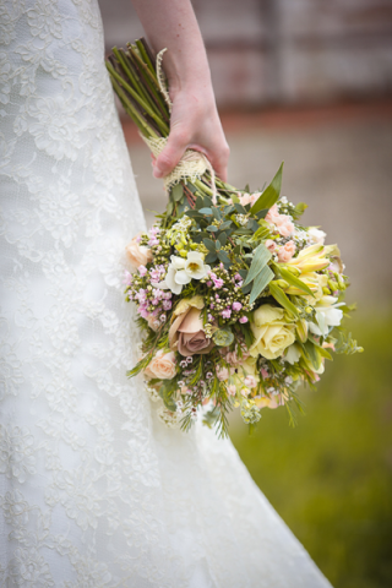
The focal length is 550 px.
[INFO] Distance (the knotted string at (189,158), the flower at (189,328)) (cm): 20.2
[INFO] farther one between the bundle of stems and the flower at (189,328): bundle of stems
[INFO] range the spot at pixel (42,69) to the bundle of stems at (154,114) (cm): 13.0
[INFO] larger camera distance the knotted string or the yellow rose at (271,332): knotted string
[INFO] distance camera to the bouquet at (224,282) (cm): 50.7
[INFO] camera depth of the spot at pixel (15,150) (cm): 52.1
